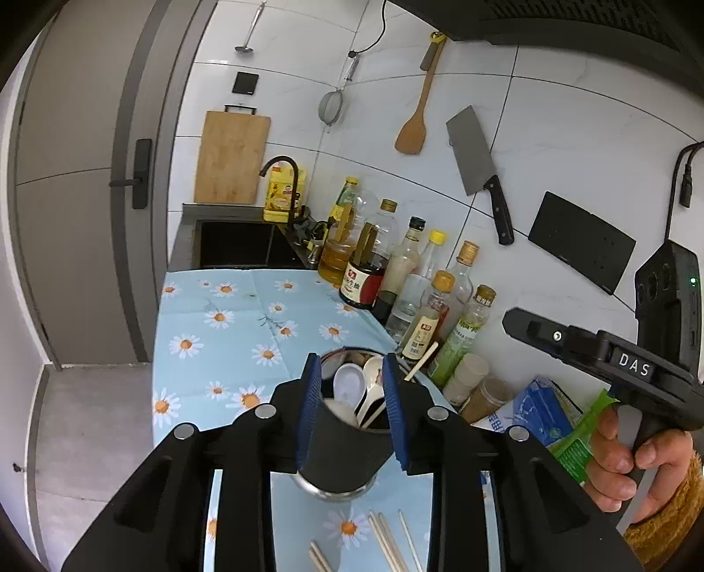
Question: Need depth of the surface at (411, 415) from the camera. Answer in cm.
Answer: 8.6 centimeters

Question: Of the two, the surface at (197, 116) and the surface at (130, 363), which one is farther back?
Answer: The surface at (130, 363)

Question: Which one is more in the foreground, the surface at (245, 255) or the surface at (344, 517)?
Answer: The surface at (344, 517)

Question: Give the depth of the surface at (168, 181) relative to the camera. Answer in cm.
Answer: 80.4 centimeters

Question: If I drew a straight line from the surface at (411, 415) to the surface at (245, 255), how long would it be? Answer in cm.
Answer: 107.2 centimeters

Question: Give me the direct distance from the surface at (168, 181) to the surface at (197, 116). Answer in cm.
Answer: 27.4 centimeters

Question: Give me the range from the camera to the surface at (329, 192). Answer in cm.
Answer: 95.5 centimeters

